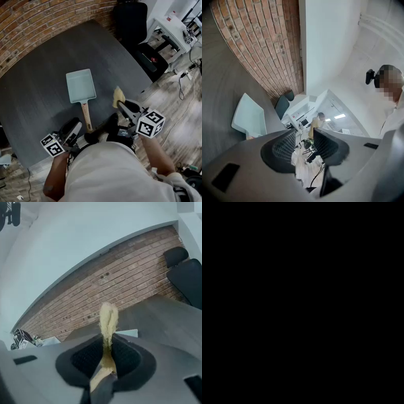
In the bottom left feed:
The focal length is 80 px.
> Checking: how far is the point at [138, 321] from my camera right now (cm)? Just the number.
49.9
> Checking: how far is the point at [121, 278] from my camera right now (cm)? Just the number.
77.2
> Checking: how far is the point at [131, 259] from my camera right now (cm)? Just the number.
69.6
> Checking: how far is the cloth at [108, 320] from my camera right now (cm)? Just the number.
11.7
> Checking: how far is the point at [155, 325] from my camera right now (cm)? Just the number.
36.8
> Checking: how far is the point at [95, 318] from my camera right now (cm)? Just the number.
95.9
